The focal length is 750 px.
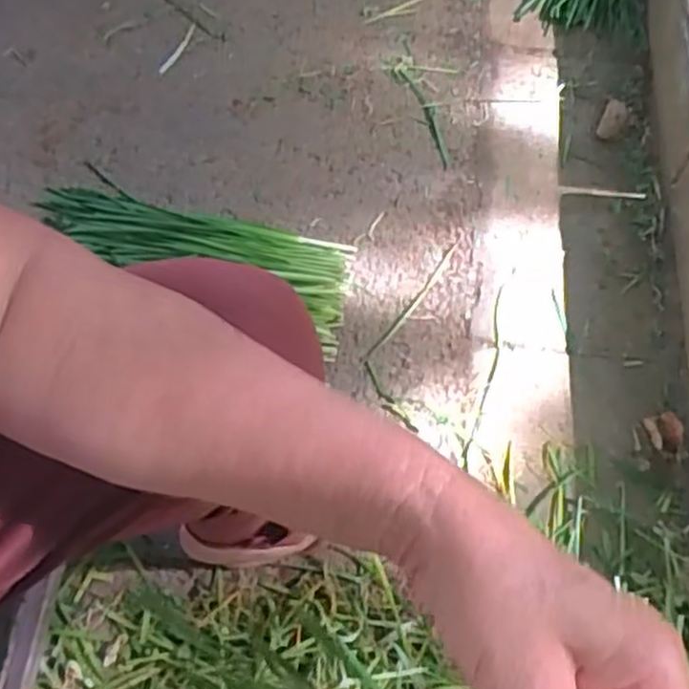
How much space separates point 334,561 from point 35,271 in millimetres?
537

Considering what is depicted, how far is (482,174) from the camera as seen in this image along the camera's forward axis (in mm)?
990

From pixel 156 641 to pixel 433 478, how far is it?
1.875ft

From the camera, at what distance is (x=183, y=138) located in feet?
3.307

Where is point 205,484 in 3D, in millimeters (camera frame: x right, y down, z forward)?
(-54, 55, 306)

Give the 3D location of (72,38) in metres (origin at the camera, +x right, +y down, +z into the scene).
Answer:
(-0.391, -0.441, 1.092)

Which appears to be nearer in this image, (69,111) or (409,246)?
(409,246)

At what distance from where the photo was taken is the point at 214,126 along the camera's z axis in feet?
3.369

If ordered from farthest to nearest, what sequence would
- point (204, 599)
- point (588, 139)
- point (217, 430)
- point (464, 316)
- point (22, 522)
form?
point (588, 139), point (464, 316), point (204, 599), point (22, 522), point (217, 430)

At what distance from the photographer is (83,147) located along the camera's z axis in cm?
101.5

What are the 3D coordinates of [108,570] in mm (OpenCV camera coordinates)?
(-229, 219, 773)

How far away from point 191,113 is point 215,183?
12.7cm

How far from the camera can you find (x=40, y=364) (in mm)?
304

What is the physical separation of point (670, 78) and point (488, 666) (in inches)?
38.36

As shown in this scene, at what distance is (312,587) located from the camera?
75.9cm

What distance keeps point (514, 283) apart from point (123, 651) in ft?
1.902

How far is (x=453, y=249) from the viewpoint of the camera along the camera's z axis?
36.98 inches

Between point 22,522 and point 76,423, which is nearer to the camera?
point 76,423

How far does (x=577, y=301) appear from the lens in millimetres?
911

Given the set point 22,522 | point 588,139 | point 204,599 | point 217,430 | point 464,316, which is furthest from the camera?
point 588,139

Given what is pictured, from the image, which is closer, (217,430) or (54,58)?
(217,430)

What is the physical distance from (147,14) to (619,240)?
0.763 m

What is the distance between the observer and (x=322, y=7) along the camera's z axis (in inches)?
44.43
